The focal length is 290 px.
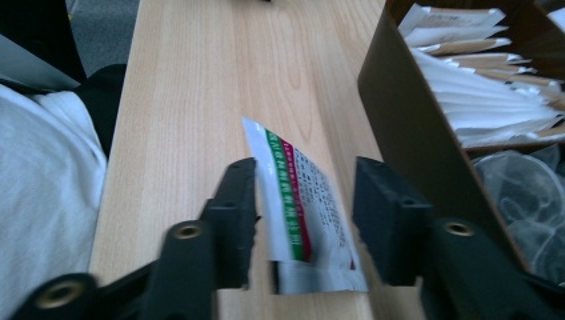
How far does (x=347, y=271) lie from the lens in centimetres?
14.1

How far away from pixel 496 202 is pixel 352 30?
19.7cm

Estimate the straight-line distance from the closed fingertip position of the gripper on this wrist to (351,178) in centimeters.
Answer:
7.8

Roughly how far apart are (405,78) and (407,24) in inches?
2.76

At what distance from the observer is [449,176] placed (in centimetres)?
12.8

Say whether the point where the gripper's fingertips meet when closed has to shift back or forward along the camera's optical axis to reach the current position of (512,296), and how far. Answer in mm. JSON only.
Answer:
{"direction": "back", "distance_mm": 64}

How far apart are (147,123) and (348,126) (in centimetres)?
13.7

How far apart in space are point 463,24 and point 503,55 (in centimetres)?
3.4

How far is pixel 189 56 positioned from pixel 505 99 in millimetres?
211

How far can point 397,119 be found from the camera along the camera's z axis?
0.168 meters

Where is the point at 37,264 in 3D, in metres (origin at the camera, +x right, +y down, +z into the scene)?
(-0.122, 0.053, 0.144)

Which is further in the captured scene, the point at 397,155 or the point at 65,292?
the point at 397,155

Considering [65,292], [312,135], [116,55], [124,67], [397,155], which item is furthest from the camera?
[116,55]

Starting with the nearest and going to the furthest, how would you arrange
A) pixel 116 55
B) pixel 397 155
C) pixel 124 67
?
pixel 397 155
pixel 124 67
pixel 116 55

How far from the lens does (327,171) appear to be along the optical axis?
0.183 m

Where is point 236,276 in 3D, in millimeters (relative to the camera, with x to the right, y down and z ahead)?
(-11, 30, 73)

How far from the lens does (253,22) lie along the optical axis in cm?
25.7

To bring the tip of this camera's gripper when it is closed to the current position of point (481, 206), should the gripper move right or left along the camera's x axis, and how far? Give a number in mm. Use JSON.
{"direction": "right", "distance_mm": 69}

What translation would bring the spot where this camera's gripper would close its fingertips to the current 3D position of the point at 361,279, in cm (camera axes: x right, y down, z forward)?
(3.2, 5.5, 3.6)

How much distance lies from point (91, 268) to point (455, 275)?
159mm

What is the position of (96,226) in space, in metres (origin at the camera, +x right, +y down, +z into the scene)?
(-0.106, 0.038, 0.164)

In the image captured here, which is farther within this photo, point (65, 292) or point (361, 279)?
point (361, 279)

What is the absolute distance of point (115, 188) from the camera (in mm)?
167

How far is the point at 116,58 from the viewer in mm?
1091

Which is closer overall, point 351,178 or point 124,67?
point 351,178

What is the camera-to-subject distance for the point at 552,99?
15.4 cm

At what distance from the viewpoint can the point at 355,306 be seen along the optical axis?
5.65 inches
